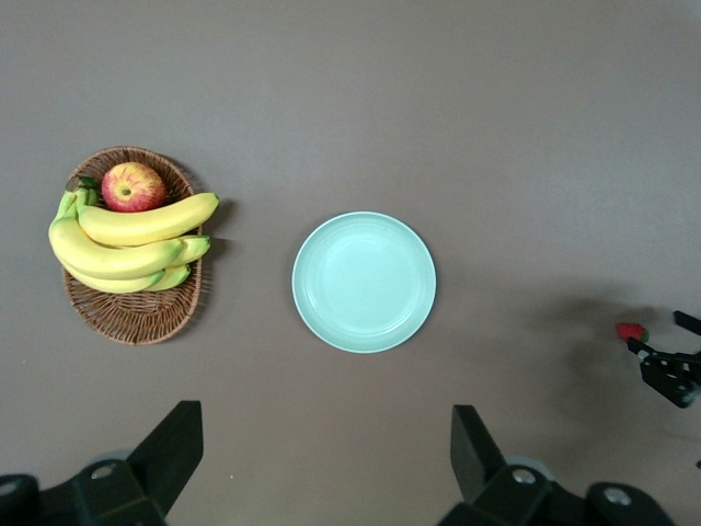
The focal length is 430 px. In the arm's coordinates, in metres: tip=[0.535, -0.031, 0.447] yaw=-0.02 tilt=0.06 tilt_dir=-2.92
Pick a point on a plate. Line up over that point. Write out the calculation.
Plate: pixel (363, 283)
Going straight down, the gripper lands at: (364, 279)
Offset right in the image ≈ -0.002 m
Offset up in the image ≈ -0.005 m
Image right, in the arm's axes = (cos(yaw), sin(yaw)) = (cos(-0.02), sin(-0.02)) = (1.000, -0.020)
Image up, in the arm's axes = (-sin(yaw), cos(yaw)) = (0.020, 1.000)
Move = offset right · image right + offset up · image up = -0.002 · (1.000, -0.020) + (-0.005) · (0.020, 1.000) = (-0.002, -0.005) m
New position = tip + move = (0.535, -0.031) + (-0.002, -0.005) = (0.533, -0.036) m
Distance to move = √((-0.002)² + (-0.005)²) = 0.005 m
Lined up to begin with (within 0.02 m)? 0.005 < 0.02, so yes
